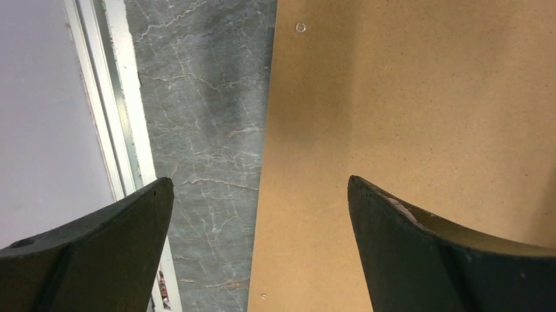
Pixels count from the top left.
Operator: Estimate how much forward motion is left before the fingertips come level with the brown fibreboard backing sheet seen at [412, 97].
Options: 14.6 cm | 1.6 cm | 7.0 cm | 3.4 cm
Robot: 3.4 cm
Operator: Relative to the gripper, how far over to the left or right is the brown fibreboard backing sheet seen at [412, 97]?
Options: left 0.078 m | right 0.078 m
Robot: right 0.078 m
